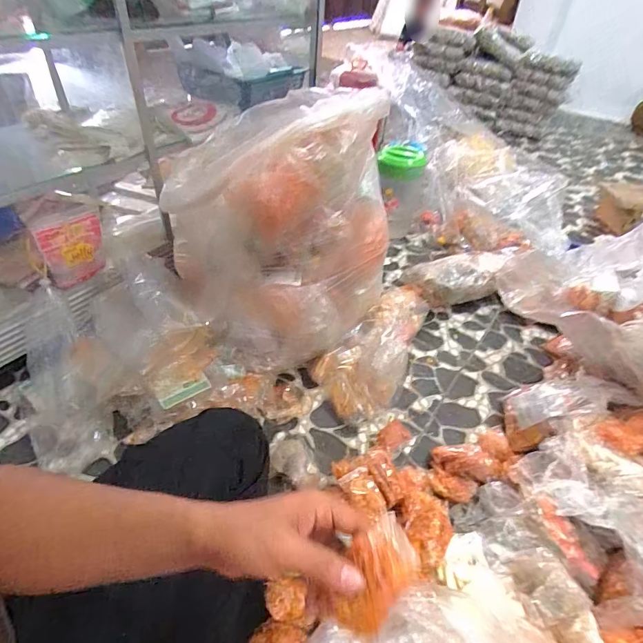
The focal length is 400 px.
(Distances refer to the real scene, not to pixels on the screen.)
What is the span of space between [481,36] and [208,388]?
2372 millimetres

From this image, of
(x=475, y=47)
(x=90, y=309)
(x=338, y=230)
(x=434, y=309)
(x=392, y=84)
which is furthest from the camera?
(x=475, y=47)

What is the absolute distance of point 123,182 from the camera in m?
1.164

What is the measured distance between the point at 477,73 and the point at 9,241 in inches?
97.59

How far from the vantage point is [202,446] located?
1.848 ft

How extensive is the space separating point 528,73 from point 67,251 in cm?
241.5

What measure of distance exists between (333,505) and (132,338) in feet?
1.882

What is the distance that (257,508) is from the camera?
1.061ft

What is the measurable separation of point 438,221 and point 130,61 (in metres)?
0.986

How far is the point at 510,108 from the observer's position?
7.497ft

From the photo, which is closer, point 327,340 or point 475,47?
point 327,340

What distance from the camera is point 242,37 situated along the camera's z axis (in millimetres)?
977

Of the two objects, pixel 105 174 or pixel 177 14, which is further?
pixel 105 174

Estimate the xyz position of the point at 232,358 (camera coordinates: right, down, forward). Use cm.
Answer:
(-18.7, 7.8, 84.3)

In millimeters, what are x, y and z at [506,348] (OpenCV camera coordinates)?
(469, 69, 1012)

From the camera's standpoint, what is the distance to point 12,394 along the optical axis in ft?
2.590

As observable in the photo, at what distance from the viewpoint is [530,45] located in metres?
2.121

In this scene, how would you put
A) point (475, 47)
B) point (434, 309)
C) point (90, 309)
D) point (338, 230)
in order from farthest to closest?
1. point (475, 47)
2. point (434, 309)
3. point (90, 309)
4. point (338, 230)

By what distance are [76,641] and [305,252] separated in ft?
1.957

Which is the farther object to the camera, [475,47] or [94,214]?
[475,47]

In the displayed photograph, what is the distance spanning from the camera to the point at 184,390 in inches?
29.44

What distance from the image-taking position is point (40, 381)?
0.785 m

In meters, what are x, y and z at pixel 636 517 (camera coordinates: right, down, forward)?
(0.406, 0.252, 0.516)
